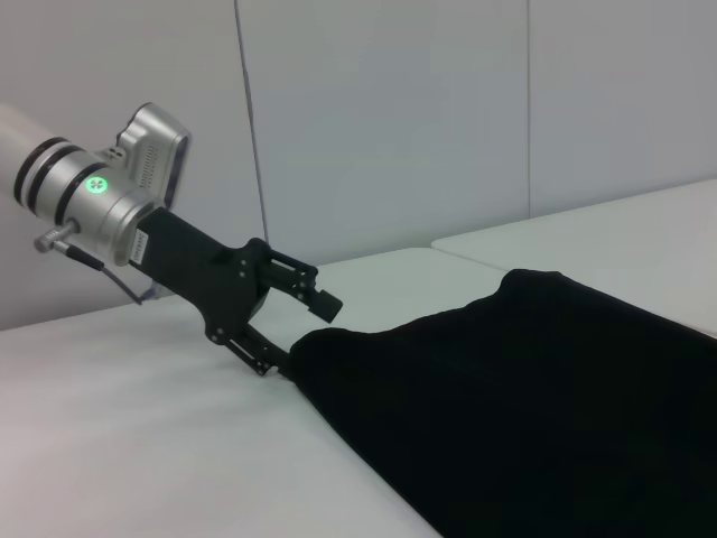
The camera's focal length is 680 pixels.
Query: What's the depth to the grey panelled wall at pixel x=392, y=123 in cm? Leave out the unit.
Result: 84.7
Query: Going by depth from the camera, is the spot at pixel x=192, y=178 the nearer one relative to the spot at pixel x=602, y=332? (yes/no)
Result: no
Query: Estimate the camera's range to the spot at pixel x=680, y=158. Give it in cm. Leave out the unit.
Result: 108.9
